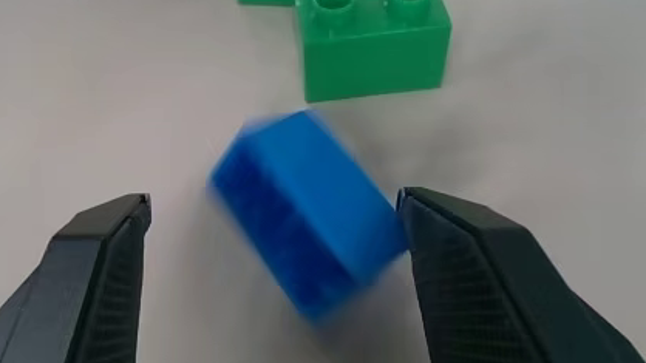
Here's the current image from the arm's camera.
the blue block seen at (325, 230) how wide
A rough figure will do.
roughly 1 inch
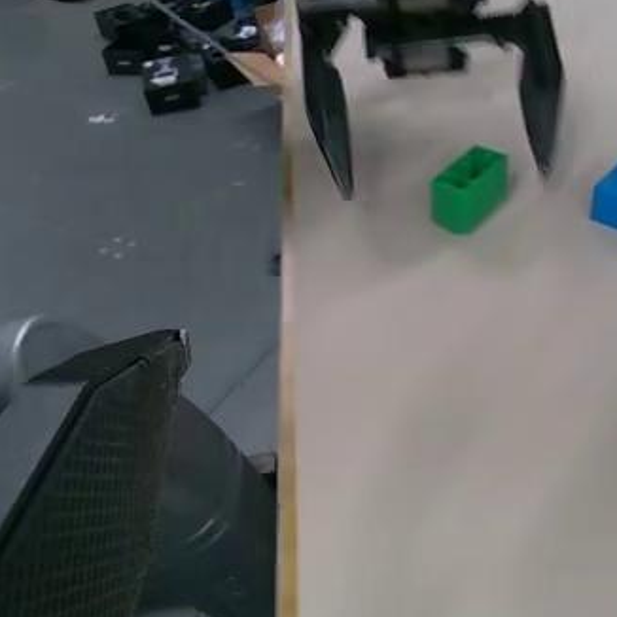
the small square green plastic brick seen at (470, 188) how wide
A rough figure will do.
roughly 1 inch
